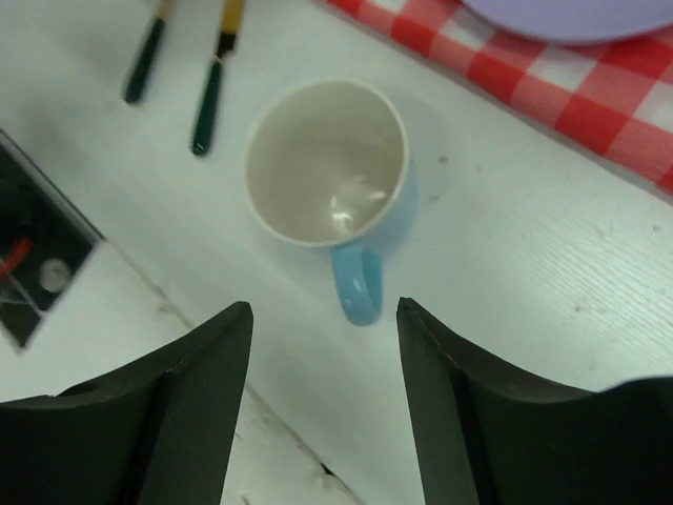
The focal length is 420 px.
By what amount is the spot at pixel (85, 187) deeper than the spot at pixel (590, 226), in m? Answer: 0.128
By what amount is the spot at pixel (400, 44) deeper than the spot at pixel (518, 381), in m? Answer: 0.225
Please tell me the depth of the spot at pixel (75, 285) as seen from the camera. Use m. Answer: 0.353
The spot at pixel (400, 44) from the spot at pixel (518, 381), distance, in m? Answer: 0.286
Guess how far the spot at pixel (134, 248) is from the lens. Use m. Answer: 0.343
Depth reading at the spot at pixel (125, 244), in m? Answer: 0.346
